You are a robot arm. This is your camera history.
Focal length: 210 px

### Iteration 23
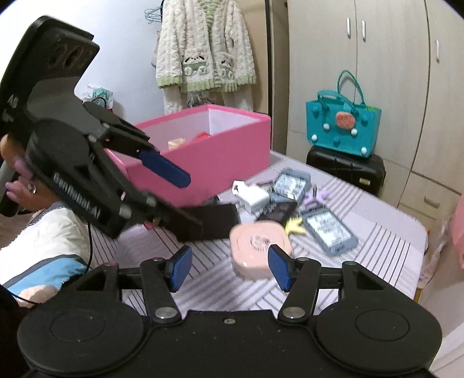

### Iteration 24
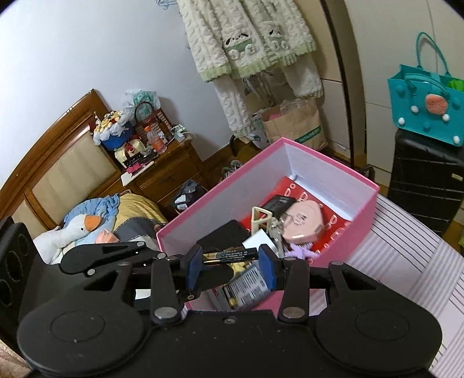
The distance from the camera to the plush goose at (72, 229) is 39.0 inches.
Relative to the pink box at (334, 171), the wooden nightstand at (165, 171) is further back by 34.0 inches.
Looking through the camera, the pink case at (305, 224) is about 12.9 inches away.
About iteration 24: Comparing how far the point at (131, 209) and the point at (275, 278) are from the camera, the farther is the point at (131, 209).
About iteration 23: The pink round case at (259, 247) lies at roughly 9.7 inches from the camera.
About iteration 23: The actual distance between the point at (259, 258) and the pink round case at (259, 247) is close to 0.6 inches.
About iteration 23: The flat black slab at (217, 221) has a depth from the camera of 11.7 inches.
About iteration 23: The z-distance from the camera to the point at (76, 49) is 3.9 inches.
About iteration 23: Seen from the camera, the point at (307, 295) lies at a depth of 2.6 inches.
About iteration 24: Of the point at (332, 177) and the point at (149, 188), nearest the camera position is the point at (332, 177).
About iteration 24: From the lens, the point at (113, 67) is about 39.6 inches away.
